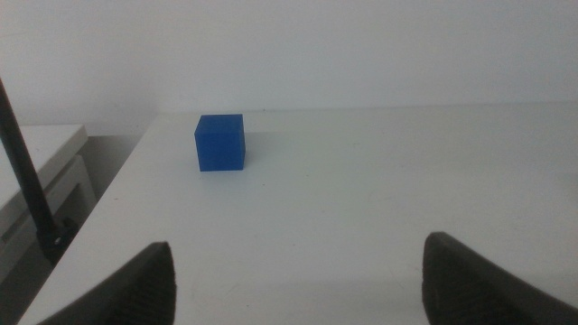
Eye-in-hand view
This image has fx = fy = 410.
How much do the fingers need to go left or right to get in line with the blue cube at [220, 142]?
From here, 8.2 centimetres to the left.
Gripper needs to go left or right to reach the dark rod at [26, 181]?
Confirmed: left.
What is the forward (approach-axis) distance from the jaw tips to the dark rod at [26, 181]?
I'd say 31.0 centimetres.
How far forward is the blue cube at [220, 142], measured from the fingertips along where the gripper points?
34.9 centimetres along the approach axis.
